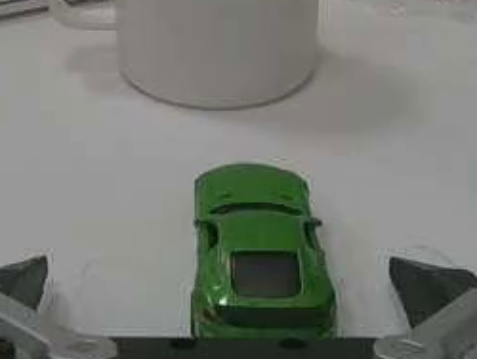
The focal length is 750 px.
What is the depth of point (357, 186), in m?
0.271
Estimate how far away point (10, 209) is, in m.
0.257
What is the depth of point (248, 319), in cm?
18.8
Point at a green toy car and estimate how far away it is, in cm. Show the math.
Location: (262, 285)
Edge pixels: (199, 251), (321, 251)
Apparent size = 321 - 199 = 122 px
True size ≈ 3.4 cm
Distance = focal length × true size / apparent size = 750 × 3.4 / 122 = 20.9 cm
